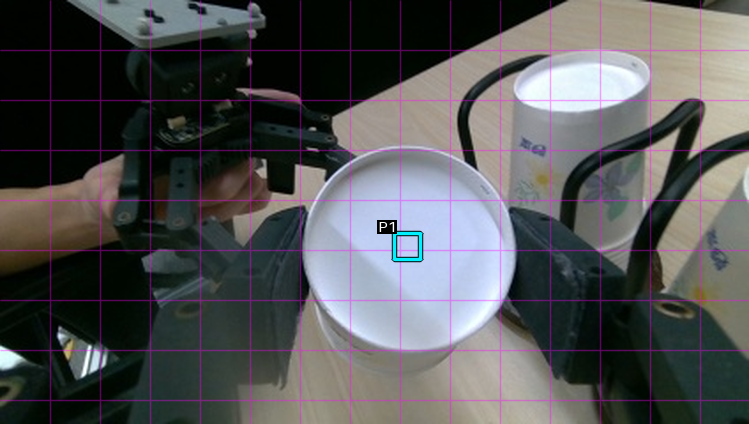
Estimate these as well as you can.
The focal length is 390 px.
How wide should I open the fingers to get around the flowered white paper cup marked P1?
0.049 m.
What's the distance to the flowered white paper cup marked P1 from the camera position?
0.090 m.
